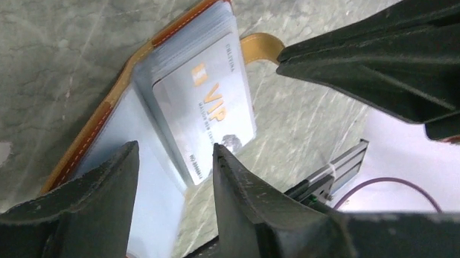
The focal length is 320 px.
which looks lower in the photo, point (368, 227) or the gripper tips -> Point (368, 227)
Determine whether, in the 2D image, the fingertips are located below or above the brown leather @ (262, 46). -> Below
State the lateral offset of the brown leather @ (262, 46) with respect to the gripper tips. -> Right 2.2 in
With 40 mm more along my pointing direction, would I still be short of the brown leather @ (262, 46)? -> Yes
